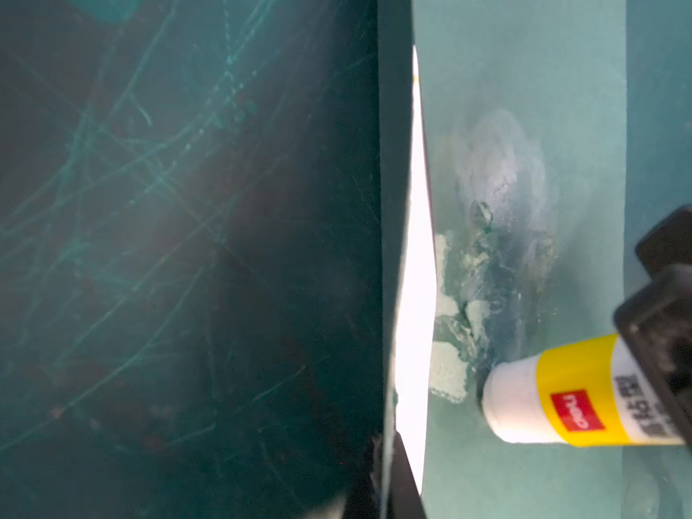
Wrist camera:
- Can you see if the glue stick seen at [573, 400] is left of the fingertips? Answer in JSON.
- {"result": false}
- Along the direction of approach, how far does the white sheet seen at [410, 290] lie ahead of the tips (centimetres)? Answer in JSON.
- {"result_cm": 1.8}
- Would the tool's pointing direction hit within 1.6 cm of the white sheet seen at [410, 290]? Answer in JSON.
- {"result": false}
